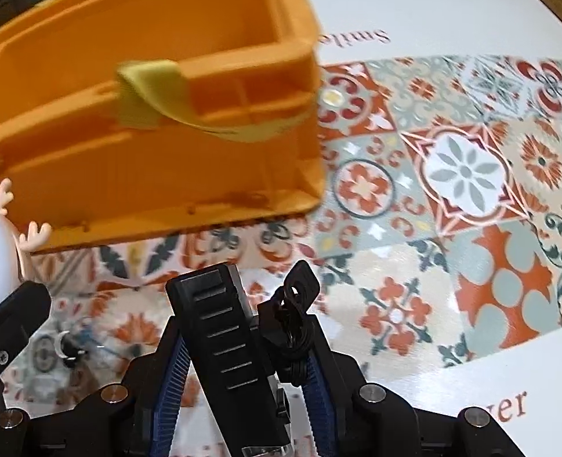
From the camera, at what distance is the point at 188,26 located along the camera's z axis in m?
0.284

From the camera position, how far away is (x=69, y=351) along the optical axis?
0.767 ft

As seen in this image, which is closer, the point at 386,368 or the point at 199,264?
the point at 386,368

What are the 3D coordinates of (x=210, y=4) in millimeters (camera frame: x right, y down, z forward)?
(-57, -198, 268)

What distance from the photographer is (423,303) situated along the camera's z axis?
9.13 inches

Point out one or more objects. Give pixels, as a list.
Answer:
- coiled cord (293, 332)

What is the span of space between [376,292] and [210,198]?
0.136 meters

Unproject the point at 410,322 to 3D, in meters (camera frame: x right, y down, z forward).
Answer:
(0.089, 0.063, 0.227)

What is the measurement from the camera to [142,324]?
9.62 inches

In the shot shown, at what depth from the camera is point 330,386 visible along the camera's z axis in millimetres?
78

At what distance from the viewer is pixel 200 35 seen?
0.295 meters

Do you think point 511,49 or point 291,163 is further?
point 511,49

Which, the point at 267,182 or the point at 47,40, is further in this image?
the point at 47,40

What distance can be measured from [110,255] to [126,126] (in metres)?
0.153

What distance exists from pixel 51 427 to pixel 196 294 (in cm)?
5.8

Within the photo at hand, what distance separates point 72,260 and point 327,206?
222mm

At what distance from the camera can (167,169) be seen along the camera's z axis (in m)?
0.212

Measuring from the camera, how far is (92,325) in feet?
0.808
